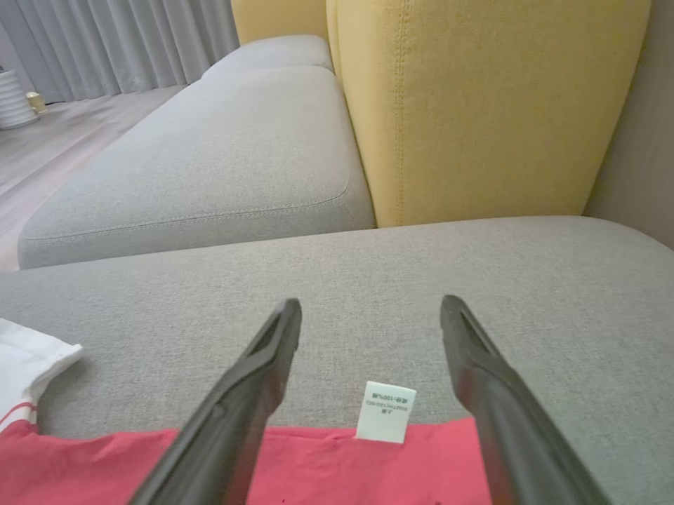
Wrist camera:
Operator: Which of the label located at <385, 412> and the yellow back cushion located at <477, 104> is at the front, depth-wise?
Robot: label
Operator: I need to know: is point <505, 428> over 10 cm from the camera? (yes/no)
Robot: No
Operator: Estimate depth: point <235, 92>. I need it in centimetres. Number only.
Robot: 101.8
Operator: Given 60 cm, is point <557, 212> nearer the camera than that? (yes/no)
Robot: Yes
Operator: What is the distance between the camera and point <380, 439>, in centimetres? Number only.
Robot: 17.1
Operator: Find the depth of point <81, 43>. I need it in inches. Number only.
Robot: 126.4
